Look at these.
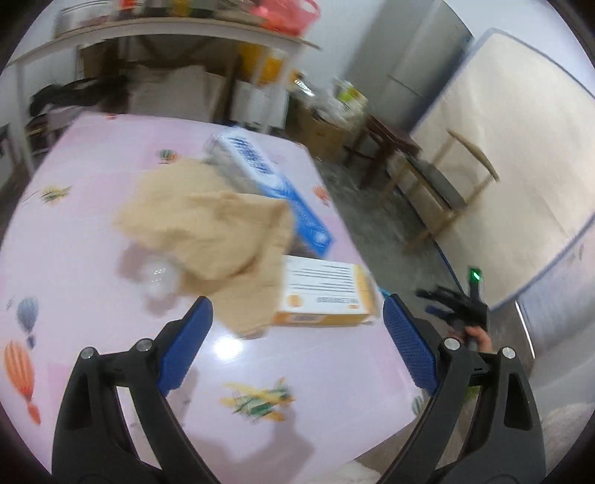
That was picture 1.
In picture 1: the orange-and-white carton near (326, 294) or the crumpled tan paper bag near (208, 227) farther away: The orange-and-white carton
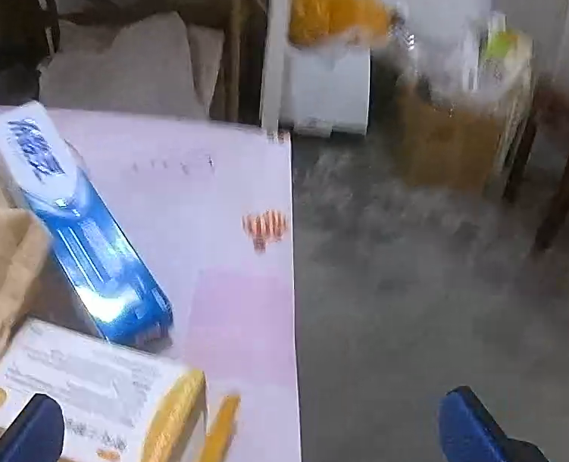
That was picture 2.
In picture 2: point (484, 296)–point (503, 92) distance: 78.0 cm
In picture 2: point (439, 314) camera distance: 101.1 cm
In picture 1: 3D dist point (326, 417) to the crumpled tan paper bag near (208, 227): 23.4 cm
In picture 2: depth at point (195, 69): 132.1 cm
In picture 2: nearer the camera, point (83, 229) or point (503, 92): Point (83, 229)
